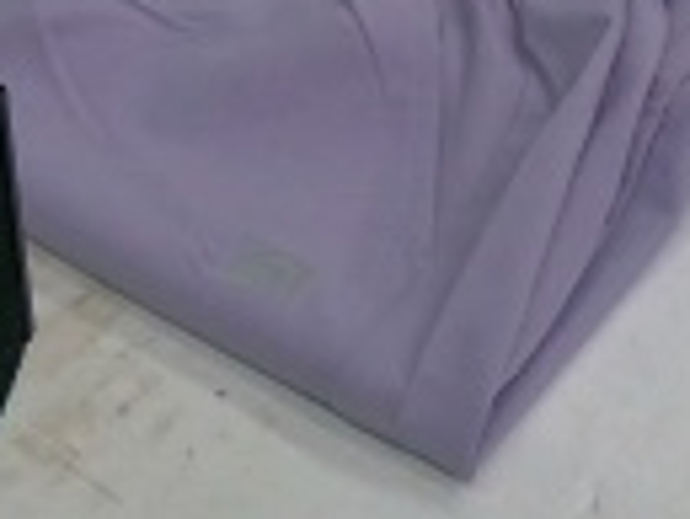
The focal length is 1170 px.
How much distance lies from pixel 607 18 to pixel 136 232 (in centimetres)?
13.4

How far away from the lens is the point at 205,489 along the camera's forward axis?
239 millimetres

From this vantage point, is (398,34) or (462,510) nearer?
(462,510)

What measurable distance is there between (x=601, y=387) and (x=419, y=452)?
0.043 metres

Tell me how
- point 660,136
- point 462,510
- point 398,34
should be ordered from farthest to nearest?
point 398,34 → point 660,136 → point 462,510

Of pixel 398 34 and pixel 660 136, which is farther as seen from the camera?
pixel 398 34

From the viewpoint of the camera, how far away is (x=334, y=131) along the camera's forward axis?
0.304 m

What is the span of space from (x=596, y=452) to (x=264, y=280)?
0.268 feet

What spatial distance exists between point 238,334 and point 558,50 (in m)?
0.118

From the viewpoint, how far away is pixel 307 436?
247mm

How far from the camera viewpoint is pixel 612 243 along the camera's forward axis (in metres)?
0.273

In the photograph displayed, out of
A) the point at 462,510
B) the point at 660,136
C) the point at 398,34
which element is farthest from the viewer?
the point at 398,34

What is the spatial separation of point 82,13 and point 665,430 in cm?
19.2

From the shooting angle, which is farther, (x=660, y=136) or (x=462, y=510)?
(x=660, y=136)

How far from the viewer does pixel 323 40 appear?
1.055 ft

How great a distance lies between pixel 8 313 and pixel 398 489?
0.141 m

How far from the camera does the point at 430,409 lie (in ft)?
0.768

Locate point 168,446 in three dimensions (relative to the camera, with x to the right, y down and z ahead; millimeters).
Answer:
(-38, 40, 247)

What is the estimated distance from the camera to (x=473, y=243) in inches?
10.53

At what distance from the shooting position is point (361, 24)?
322mm

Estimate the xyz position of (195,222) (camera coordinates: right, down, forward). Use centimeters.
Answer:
(-3.7, -0.9, 28.2)

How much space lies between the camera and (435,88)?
0.309m

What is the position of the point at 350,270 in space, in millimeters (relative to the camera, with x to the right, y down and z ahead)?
(1, 2, 274)
